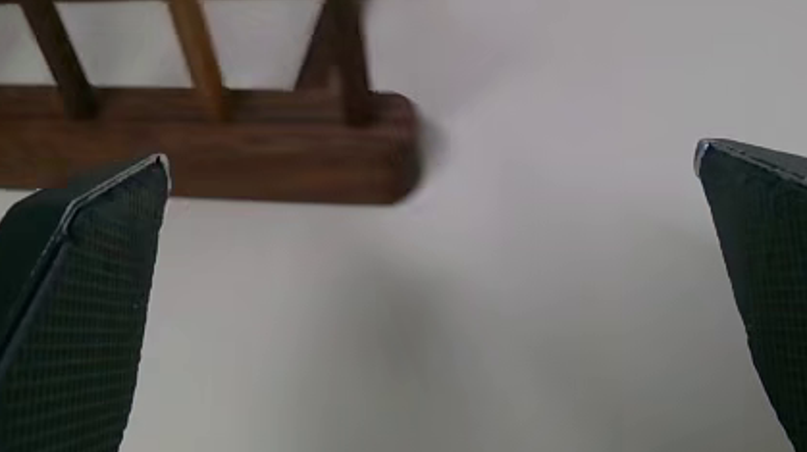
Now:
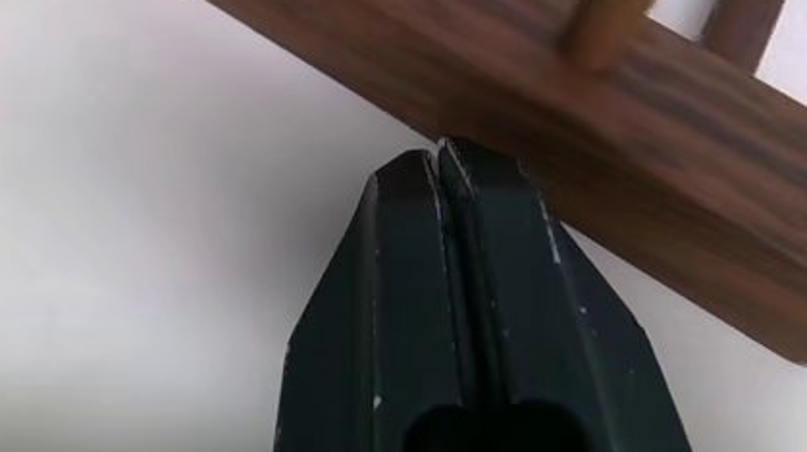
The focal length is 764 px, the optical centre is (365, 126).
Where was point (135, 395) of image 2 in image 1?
out of view
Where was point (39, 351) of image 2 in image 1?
out of view
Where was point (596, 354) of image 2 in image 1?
on the gripper
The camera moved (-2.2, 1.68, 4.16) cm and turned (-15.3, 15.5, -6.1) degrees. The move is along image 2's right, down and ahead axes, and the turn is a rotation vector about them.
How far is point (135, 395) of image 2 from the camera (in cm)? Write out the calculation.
Same point in image 1: out of view, so can't triangulate
Depth ≈ 9.1 cm
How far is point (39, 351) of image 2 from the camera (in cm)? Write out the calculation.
Same point in image 1: out of view, so can't triangulate
Depth ≈ 9.3 cm
